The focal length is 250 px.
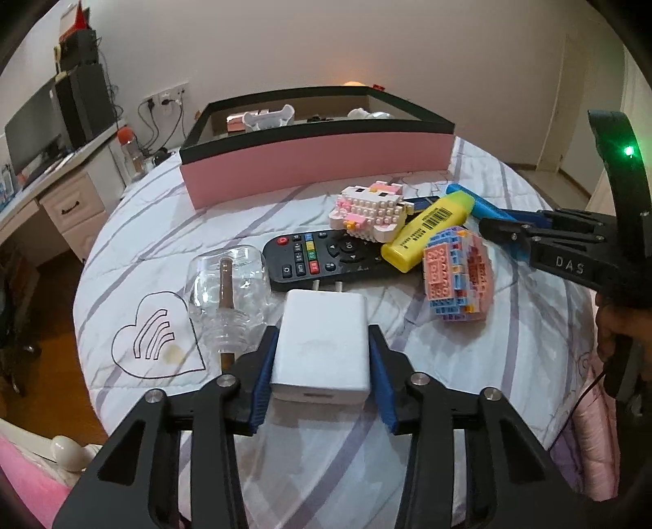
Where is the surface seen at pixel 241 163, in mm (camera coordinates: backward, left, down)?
(-195, 67, -89)

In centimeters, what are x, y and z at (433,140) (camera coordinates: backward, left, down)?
(-22.4, -12.2, -13.6)

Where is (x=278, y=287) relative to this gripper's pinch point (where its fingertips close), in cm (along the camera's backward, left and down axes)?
(-1.2, 2.3, -2.4)

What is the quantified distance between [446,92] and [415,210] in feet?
5.866

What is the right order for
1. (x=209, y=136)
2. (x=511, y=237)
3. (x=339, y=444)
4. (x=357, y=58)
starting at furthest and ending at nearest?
1. (x=357, y=58)
2. (x=209, y=136)
3. (x=511, y=237)
4. (x=339, y=444)

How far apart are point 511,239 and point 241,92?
133.2cm

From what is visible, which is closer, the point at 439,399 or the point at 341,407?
the point at 439,399

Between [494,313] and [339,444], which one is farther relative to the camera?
[494,313]

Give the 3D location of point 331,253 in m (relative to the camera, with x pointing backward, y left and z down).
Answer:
(-0.151, -0.007, -0.009)

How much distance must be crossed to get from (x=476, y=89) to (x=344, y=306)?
2.120 metres

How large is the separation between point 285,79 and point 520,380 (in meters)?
1.412

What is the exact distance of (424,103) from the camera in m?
1.302

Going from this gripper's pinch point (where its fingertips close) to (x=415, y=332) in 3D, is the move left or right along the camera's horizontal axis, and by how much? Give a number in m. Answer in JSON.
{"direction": "right", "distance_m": 0.051}

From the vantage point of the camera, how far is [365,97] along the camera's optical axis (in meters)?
0.371

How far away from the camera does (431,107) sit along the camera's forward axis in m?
1.331

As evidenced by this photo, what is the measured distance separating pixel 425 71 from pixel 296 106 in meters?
1.424

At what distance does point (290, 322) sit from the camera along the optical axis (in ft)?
0.353

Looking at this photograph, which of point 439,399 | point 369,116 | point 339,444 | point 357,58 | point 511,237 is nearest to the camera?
point 439,399

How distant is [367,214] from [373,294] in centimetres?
4.6

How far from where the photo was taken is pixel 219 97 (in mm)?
980

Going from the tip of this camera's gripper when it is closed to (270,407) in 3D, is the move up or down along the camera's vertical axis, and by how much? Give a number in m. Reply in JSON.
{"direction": "down", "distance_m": 0.029}

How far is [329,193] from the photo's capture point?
0.214m

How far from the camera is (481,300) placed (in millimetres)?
115

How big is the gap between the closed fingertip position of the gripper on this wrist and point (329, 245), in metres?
0.056

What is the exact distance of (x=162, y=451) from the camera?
0.150 feet

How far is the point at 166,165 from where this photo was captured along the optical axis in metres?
0.286

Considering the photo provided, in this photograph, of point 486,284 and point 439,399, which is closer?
point 439,399
